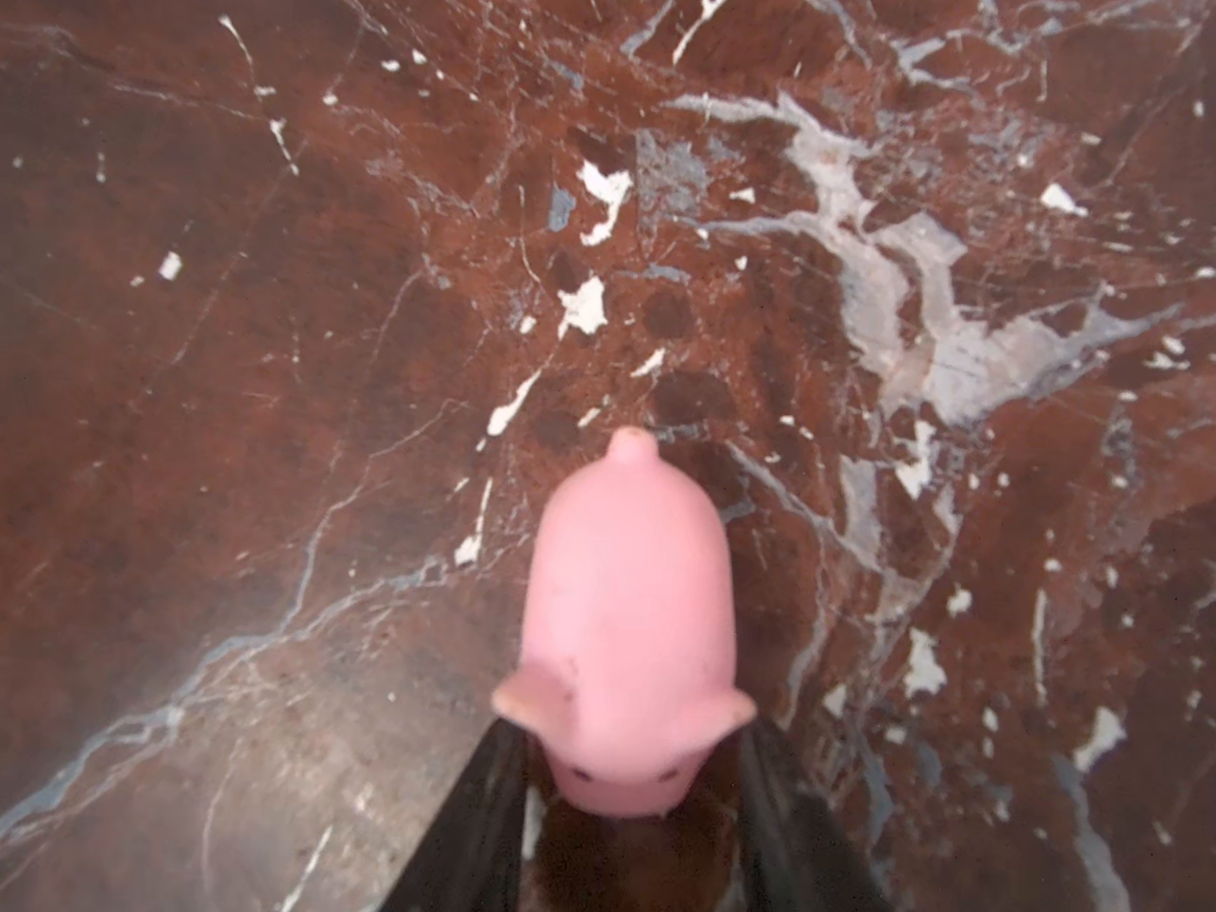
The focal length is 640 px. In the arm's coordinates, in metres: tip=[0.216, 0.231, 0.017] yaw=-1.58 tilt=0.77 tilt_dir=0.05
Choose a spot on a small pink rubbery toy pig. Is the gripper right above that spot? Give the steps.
Small pink rubbery toy pig: at (625, 695)
Going straight down, the gripper lands at: (616, 747)
Gap right in the picture ≈ 0.002 m
Gap up in the picture ≈ 0.008 m
Picture right, in the arm's axes = (cos(yaw), sin(yaw)) = (cos(-1.58), sin(-1.58)) = (-0.009, -1.000)
Picture up, in the arm's axes = (-sin(yaw), cos(yaw)) = (1.000, -0.009)
Move = gap right × picture right + gap up × picture up = 0.002 × (-0.009, -1.000) + 0.008 × (1.000, -0.009) = (0.008, -0.002) m
Target = tip + move = (0.216, 0.231) + (0.008, -0.002) = (0.224, 0.229) m
Distance to move = √(0.008² + (-0.002)²) = 0.008 m
Lined up (within 0.02 m)? 0.008 < 0.02, so yes
